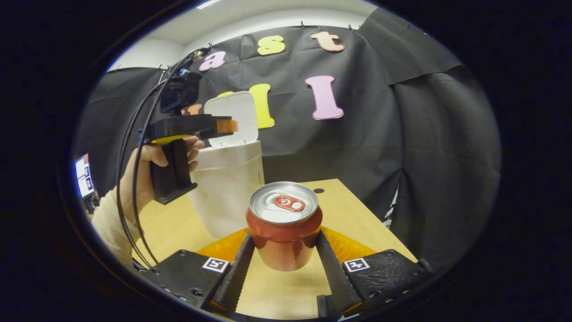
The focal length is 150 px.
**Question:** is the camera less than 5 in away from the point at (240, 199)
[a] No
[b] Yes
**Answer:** a

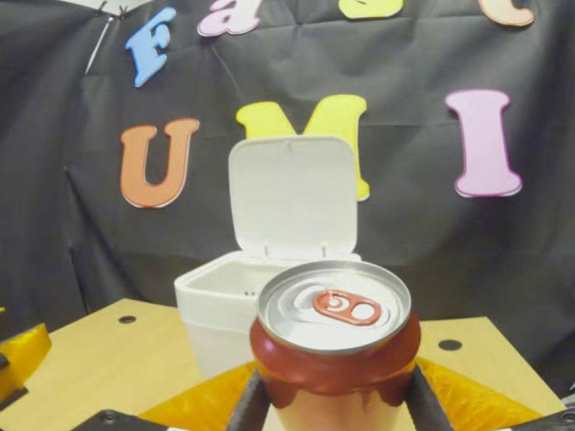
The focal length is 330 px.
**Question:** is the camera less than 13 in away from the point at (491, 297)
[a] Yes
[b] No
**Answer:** b

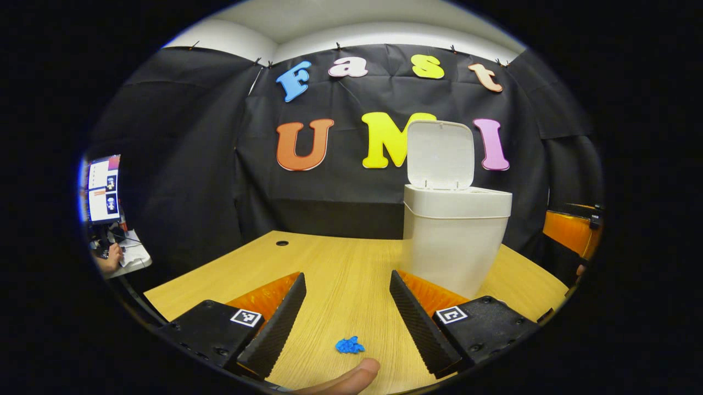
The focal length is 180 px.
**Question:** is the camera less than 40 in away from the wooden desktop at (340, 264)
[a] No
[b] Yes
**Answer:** b

